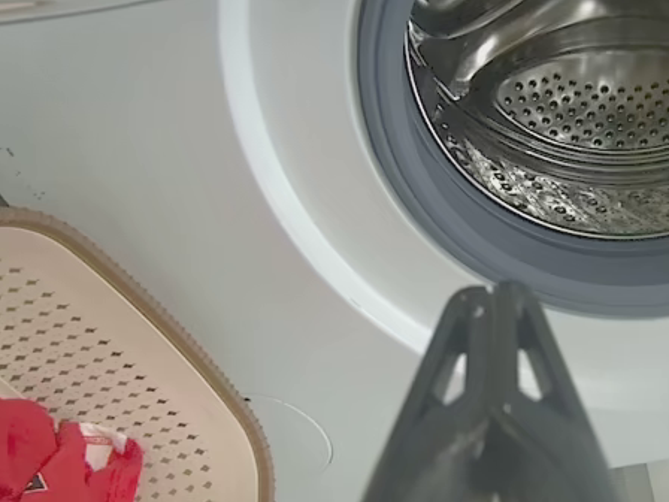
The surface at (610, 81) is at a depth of 776 mm.
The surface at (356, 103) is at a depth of 487 mm.
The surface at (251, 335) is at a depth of 612 mm.
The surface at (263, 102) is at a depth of 505 mm.
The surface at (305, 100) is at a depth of 495 mm.
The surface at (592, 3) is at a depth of 748 mm.
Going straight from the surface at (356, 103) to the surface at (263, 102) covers 62 mm.
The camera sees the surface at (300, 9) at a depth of 462 mm.
